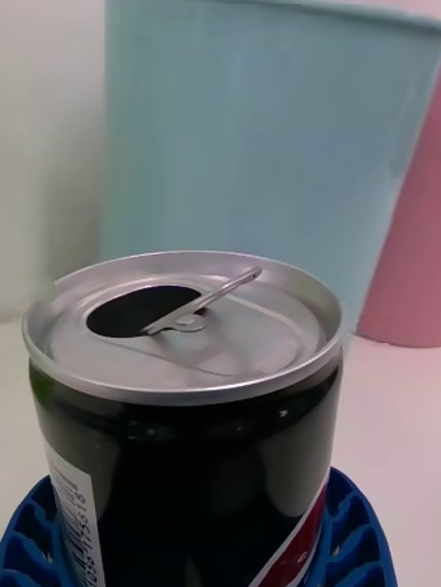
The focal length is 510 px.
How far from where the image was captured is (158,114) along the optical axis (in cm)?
20.4

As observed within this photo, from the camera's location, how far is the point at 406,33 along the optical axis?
0.18 meters

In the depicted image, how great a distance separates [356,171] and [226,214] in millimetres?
55

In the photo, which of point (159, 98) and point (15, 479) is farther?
point (15, 479)

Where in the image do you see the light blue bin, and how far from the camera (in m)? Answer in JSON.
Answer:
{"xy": [261, 132], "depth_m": 0.195}

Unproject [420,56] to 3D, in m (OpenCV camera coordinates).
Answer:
(0.074, -0.088, 0.193)

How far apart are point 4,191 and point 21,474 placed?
7.25 inches

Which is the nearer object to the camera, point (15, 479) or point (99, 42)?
point (15, 479)

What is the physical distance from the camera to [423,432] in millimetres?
328

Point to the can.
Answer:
[185,458]

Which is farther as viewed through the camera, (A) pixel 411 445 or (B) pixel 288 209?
(A) pixel 411 445

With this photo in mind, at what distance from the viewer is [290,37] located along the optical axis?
0.18 m

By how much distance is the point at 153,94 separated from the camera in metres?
0.20

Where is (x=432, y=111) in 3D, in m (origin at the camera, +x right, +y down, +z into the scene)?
(0.137, -0.118, 0.339)

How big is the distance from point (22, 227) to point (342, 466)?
25.9 cm

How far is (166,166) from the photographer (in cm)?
21.2

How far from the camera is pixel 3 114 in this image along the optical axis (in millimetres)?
315

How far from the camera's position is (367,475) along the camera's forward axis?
0.29 meters

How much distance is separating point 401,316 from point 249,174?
0.816 ft
